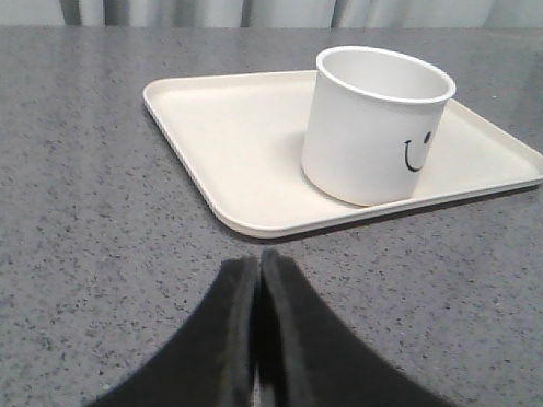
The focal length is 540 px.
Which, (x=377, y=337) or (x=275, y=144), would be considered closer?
(x=377, y=337)

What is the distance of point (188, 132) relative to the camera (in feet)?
1.39

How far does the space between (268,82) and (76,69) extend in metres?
0.18

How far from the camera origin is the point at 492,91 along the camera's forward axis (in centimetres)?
61.5

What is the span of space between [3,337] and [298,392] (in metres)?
0.22

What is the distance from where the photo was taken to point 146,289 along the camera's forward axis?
286mm

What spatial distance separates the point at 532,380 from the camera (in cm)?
28.0

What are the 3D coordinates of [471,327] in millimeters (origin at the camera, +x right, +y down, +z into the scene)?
(109, 67, 303)

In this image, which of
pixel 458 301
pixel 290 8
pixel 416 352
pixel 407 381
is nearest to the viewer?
pixel 407 381

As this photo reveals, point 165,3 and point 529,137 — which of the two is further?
point 165,3

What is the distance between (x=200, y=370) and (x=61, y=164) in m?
0.32

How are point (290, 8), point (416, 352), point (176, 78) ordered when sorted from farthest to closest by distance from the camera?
point (290, 8)
point (176, 78)
point (416, 352)

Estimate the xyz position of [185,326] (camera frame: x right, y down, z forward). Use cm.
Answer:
(-1.4, 2.0, 8.8)

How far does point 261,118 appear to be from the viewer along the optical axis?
1.528ft

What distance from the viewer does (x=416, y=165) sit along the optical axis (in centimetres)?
36.1

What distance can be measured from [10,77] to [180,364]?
45.6 cm

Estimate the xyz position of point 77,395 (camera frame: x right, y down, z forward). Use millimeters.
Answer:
(-82, 81, 233)

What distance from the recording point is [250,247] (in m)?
0.33

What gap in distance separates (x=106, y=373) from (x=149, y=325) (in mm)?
32

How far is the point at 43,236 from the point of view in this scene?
30.6cm

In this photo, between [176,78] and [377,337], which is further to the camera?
[176,78]

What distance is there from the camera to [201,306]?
0.317 feet
